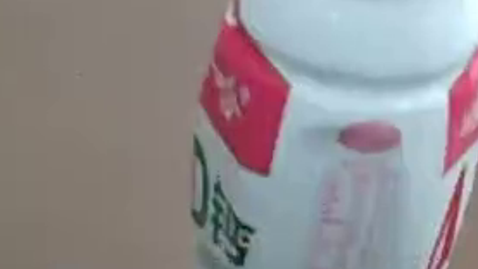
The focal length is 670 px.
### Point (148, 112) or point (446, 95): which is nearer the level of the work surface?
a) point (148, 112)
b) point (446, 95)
a) point (148, 112)

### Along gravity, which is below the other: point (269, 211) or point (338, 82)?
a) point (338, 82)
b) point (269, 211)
b) point (269, 211)

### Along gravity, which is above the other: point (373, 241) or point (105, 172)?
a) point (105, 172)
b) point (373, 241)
b) point (373, 241)

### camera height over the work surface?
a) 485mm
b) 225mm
b) 225mm

